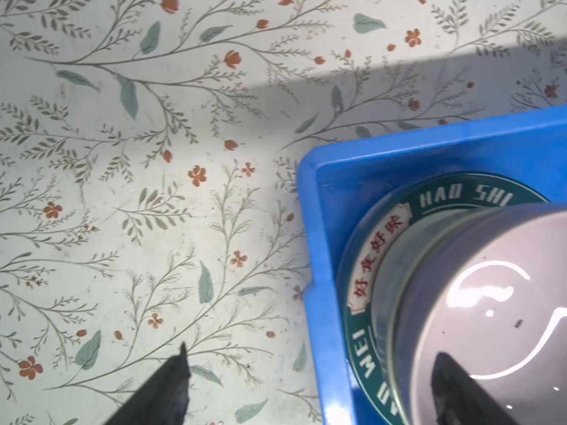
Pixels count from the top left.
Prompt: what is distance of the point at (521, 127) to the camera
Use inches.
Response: 6.9 inches

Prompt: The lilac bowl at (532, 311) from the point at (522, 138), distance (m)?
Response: 0.110 metres

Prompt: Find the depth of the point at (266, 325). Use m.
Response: 0.280 metres

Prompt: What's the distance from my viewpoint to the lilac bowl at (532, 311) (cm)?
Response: 18.8 centimetres

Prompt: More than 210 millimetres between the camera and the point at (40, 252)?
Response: yes

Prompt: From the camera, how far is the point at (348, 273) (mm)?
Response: 230 millimetres

